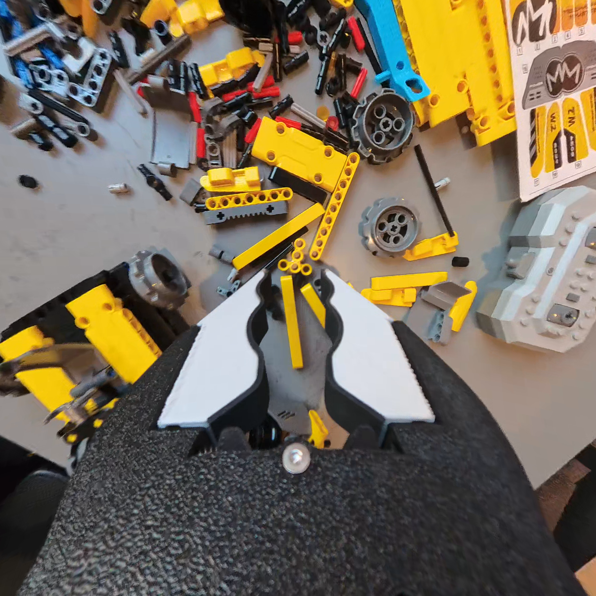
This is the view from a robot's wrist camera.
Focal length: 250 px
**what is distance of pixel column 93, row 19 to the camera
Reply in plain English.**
About 13.8 cm.

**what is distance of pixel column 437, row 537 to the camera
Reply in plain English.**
About 4.1 cm.

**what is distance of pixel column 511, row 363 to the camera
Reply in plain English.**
About 20.7 cm.

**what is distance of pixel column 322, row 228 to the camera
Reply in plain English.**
About 17.0 cm.

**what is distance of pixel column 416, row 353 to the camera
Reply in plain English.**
About 8.2 cm.

